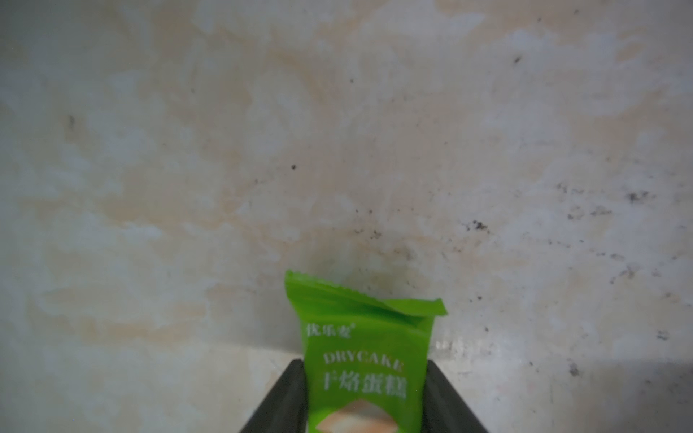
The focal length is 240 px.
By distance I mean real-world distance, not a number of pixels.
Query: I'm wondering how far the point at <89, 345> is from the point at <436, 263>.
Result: The distance is about 0.152 metres.
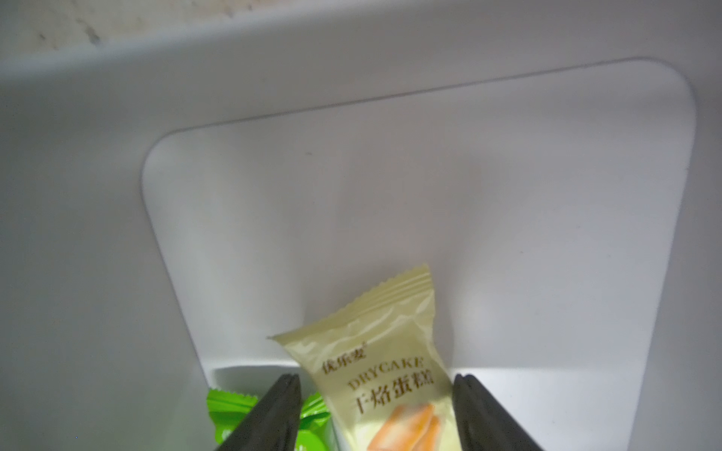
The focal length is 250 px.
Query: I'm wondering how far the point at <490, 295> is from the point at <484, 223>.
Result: The distance is about 0.025 metres.
